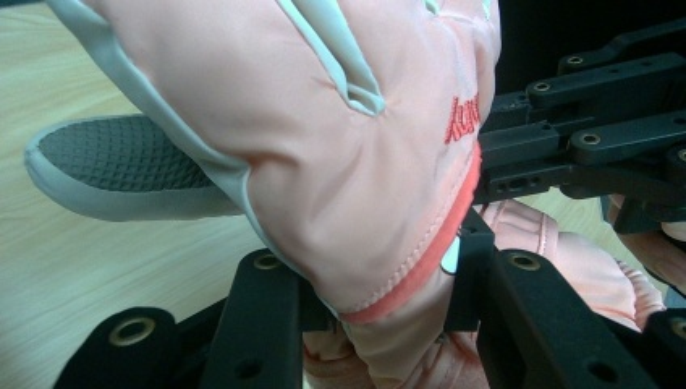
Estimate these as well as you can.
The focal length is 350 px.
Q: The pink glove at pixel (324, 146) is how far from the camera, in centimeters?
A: Roughly 6.5 cm
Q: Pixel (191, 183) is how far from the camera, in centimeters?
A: Roughly 8.2 cm
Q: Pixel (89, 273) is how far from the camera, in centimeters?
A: Roughly 21.8 cm
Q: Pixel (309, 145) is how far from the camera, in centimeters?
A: Roughly 6.4 cm
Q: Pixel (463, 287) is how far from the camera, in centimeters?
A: Roughly 8.0 cm
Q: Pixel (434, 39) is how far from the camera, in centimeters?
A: Roughly 7.2 cm
